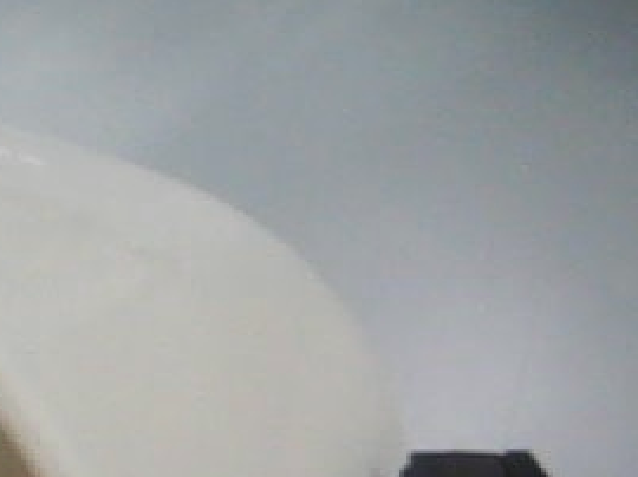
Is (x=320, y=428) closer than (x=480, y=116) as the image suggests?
Yes

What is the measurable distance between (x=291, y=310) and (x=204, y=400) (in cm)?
4.3

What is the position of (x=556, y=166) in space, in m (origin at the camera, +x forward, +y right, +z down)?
(1.452, 0.296, -0.090)

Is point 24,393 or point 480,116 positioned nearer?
point 24,393

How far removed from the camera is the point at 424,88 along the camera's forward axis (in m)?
1.576

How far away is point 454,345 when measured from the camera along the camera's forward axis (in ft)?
4.324

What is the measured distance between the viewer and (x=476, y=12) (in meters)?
1.647

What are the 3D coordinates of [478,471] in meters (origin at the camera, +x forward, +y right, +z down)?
(0.119, 0.016, 0.024)

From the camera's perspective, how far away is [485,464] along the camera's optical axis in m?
0.120

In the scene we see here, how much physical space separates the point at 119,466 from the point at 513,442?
1106mm

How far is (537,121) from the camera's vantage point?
1501mm

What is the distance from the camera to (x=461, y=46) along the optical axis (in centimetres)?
161.4

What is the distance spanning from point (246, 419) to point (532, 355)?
1179 millimetres

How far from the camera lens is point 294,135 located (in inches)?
61.17

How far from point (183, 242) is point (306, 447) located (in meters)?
0.046

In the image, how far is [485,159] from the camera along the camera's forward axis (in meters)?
1.476

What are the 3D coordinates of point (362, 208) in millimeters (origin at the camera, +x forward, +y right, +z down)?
(1457, 54, -37)

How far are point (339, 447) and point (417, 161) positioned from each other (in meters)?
1.371

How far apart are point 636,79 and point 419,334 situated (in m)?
0.479

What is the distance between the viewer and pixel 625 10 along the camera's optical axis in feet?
5.241
